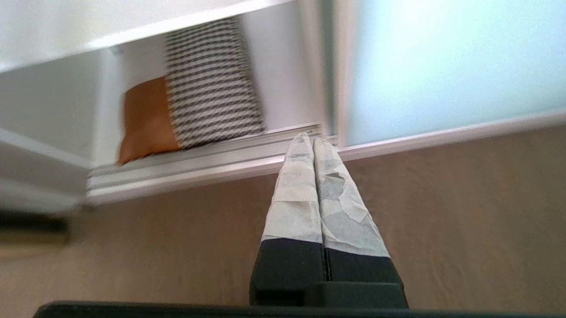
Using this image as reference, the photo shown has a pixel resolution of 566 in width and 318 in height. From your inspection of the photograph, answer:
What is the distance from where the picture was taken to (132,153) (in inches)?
31.95

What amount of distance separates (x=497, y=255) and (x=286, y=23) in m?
0.934

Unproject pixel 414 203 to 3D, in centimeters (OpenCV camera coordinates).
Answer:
(37.6, 12.7, 82.3)

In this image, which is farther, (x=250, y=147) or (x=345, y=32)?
(x=250, y=147)

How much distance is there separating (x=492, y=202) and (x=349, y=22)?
29.09 inches

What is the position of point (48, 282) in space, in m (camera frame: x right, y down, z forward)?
(-0.760, 0.393, 0.898)

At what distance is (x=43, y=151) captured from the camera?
774 mm

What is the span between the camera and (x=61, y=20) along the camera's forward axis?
0.445 metres

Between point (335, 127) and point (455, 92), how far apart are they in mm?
275

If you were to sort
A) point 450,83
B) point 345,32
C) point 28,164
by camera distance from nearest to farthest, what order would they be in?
point 345,32 → point 450,83 → point 28,164

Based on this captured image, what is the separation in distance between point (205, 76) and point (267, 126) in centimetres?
22.9

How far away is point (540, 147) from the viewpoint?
2.713 feet

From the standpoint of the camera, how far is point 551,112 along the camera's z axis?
74.8cm

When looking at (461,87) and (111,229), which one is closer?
(461,87)

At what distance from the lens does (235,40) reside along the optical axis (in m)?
0.846

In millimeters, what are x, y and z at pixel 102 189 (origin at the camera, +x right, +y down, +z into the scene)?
(-585, 97, 902)

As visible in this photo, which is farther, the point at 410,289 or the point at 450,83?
the point at 410,289

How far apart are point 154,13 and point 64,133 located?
639 mm

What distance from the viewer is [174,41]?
32.84 inches

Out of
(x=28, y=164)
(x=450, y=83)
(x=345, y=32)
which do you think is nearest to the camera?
(x=345, y=32)

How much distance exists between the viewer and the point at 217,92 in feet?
2.602

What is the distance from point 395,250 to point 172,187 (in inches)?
27.71

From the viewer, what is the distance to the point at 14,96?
710 millimetres
